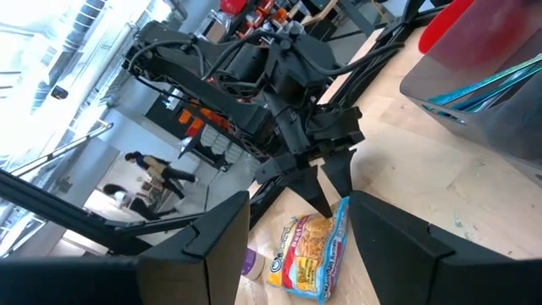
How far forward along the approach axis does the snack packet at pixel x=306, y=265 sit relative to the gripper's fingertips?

171 millimeters in the pointing direction.

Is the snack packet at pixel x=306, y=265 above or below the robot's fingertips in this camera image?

In the camera image, the snack packet at pixel x=306, y=265 is below the robot's fingertips.

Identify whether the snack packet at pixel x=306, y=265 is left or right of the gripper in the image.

Confirmed: right.

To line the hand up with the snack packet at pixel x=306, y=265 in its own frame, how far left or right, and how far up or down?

Go 30 millimeters right and 189 millimeters down.

